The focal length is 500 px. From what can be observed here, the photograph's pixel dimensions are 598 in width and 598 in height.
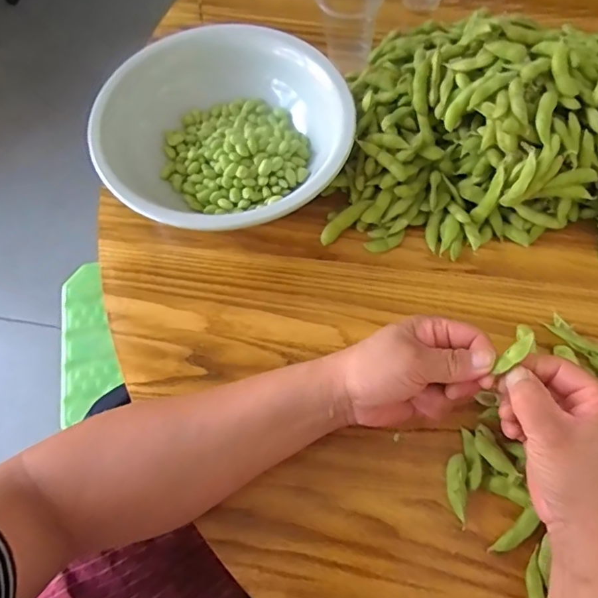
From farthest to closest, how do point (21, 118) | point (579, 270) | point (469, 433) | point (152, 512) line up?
1. point (21, 118)
2. point (579, 270)
3. point (469, 433)
4. point (152, 512)

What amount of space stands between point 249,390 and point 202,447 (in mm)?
48

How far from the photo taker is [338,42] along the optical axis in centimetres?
54.5

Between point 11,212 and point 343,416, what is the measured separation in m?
1.346

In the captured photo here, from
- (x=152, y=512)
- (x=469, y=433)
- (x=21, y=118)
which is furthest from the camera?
(x=21, y=118)

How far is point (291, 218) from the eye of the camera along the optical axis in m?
0.470

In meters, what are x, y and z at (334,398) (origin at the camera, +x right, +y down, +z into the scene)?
(0.025, 0.068, 0.337)

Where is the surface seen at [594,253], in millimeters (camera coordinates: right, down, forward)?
(271, -42, 430)

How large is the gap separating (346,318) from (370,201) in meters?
0.111

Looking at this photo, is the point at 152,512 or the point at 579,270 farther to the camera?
the point at 579,270

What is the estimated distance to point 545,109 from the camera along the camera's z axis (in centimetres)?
38.6

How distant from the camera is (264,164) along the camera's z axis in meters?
0.456

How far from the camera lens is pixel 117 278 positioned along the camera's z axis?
1.531 feet

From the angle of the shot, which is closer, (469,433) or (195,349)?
(469,433)

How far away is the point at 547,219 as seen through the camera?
43.0 cm

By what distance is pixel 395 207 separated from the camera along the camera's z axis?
1.460ft

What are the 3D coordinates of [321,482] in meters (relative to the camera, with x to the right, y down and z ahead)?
(0.018, 0.141, 0.374)

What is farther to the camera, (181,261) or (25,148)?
(25,148)

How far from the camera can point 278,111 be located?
513mm

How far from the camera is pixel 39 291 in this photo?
1.420 metres

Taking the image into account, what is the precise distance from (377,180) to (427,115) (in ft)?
0.256

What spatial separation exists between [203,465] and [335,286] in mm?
191

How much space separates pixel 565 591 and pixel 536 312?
22.3 cm
